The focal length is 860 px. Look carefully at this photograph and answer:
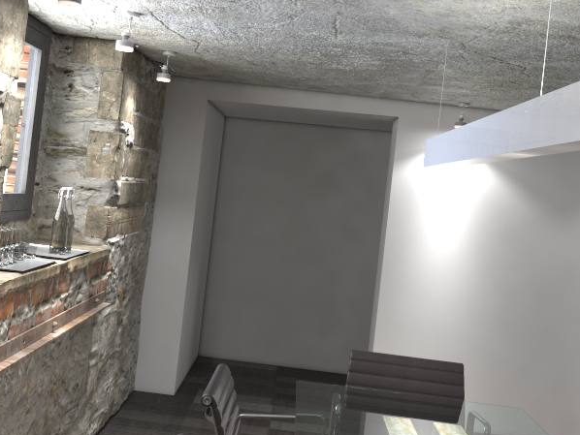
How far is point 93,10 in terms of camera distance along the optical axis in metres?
3.63

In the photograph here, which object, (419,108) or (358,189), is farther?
(358,189)

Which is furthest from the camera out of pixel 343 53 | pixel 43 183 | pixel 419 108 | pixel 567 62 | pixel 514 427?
pixel 419 108

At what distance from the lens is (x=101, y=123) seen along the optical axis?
4.44 meters

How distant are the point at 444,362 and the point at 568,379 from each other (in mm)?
2513

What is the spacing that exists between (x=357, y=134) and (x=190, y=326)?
2.12m

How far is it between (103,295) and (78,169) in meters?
0.67

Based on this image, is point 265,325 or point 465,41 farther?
point 265,325

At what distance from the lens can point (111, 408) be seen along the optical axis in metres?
5.08

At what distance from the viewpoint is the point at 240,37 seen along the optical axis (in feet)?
12.9

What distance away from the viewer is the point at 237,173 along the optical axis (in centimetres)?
716

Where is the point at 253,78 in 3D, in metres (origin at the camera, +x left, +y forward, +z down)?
(0.23, 5.47, -0.89)

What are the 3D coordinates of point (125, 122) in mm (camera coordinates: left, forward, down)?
(881, 4556, -509)

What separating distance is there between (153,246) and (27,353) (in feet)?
9.03

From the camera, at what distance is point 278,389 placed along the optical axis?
637cm

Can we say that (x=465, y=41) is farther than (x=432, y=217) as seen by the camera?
No

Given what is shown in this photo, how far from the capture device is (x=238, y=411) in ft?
9.99

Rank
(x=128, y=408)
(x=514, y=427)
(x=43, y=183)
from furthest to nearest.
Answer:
(x=128, y=408), (x=43, y=183), (x=514, y=427)

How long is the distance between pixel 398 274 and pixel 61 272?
277 cm

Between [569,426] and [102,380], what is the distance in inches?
122

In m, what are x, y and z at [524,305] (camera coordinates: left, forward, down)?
(-1.55, 5.80, 0.58)

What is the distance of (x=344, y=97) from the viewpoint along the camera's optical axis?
5.77 metres

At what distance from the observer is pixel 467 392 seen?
19.1ft
